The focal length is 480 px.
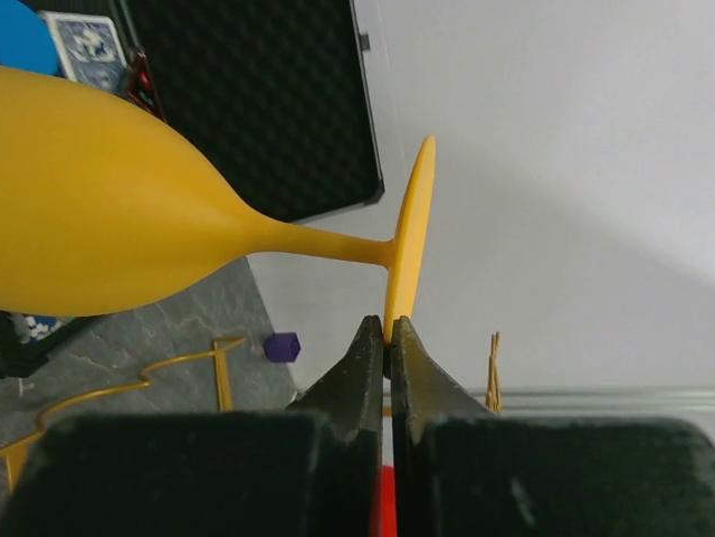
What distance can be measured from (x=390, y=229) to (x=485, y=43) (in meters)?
0.253

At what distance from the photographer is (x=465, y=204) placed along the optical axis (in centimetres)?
60.7

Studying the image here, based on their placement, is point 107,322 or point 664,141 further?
point 664,141

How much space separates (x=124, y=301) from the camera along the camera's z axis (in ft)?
0.514

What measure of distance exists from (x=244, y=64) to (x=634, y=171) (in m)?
0.447

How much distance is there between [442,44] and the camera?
1.692 feet

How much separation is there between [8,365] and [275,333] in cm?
43.8

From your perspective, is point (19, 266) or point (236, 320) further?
point (236, 320)

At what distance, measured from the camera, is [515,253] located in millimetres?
629

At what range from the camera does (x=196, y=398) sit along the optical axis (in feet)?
1.835

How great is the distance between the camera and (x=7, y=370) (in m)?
0.307

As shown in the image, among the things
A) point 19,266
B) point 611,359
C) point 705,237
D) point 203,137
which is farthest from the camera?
point 611,359

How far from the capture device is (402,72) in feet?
1.771

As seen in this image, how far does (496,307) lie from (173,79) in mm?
487

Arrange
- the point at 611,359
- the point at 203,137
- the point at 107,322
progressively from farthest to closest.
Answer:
the point at 611,359, the point at 203,137, the point at 107,322

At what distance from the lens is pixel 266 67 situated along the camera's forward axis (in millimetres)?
485

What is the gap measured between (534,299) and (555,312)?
3.7 centimetres

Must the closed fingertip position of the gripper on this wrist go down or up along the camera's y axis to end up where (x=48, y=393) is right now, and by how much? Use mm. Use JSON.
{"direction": "down", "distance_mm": 79}

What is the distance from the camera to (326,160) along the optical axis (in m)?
0.534

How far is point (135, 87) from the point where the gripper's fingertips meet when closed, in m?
0.356

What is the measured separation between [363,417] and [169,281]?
102 millimetres

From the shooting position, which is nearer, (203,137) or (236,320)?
(203,137)

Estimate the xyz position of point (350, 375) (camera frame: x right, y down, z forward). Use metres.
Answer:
(-0.001, 0.021, 0.096)

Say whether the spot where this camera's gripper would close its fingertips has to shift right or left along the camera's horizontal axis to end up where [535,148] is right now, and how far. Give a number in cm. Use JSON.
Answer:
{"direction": "right", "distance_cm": 20.0}

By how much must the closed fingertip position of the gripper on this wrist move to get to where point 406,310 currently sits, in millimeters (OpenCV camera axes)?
(5, -5, -3)

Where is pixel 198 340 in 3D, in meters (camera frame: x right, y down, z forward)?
(-0.181, 0.083, 0.569)

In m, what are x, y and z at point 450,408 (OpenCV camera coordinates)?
(0.015, 0.023, 0.078)
